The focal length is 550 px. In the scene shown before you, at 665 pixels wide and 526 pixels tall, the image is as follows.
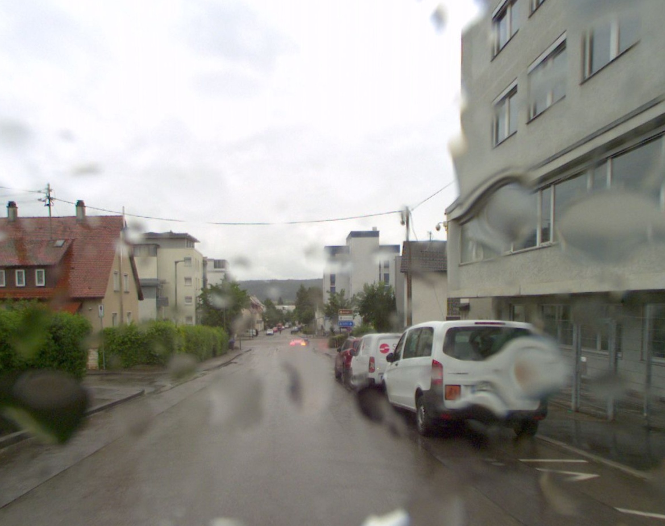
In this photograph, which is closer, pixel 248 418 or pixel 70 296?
pixel 248 418

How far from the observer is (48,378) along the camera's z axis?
13721 millimetres

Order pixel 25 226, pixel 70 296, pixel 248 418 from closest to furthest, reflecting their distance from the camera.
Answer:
1. pixel 248 418
2. pixel 70 296
3. pixel 25 226

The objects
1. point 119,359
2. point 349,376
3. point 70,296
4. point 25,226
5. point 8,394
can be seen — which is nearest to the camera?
point 8,394

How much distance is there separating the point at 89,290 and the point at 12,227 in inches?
302

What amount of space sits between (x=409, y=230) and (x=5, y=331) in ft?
74.3

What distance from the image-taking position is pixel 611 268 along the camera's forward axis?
48.1ft

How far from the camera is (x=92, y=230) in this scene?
3384 centimetres

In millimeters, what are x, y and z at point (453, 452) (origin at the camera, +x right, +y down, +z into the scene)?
(1798, 2859, 8318)

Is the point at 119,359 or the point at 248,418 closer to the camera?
the point at 248,418

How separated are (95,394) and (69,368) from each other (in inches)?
39.5

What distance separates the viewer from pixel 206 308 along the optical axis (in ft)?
251

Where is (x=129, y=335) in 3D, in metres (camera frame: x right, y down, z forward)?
(-10.72, 3.71, 27.69)

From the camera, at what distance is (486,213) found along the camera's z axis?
77.1 feet

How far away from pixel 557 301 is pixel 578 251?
523 cm

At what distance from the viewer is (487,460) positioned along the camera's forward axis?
824 centimetres

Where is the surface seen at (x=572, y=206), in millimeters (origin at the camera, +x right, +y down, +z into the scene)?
(8824, -1945, 22253)

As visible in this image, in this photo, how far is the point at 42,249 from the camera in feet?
105

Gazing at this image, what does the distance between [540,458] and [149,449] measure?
233 inches

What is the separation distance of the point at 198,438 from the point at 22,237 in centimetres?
3023

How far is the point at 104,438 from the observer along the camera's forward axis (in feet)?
27.9

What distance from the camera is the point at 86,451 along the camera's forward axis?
7409mm

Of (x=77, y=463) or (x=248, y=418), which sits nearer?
(x=77, y=463)
